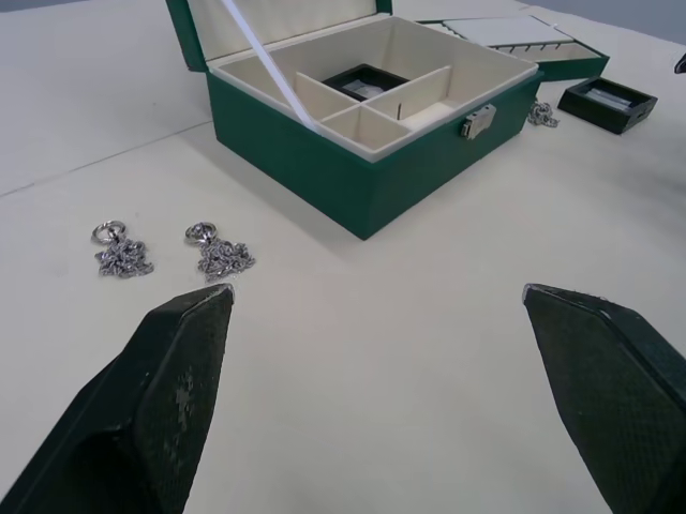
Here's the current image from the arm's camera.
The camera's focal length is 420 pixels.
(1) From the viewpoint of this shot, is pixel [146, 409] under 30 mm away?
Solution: no
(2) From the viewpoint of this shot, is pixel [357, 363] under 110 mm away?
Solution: no
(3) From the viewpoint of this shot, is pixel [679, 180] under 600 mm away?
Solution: yes
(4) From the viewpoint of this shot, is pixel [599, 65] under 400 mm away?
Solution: no
